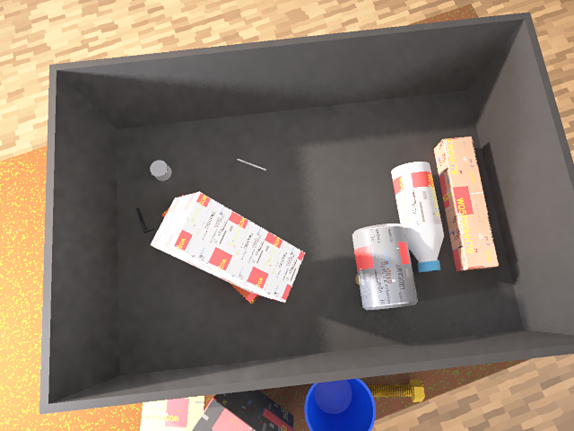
- depth at the cup at <340, 406>: 0.55 m.
- the bottle at <419, 213> camera depth: 0.55 m.
- point-to-point distance the cup at <340, 406>–the bolt at <401, 391>: 0.09 m.
- the bolt at <401, 391> distance from lens: 0.54 m.
- distant one of the surface at <117, 86>, the box at <229, 246>: The surface at <117, 86>.
- more distant: the surface at <321, 28> or the surface at <171, 382>: The surface at <321, 28>.
- est. distance the bottle at <419, 213> to the box at <229, 246>: 0.28 m.
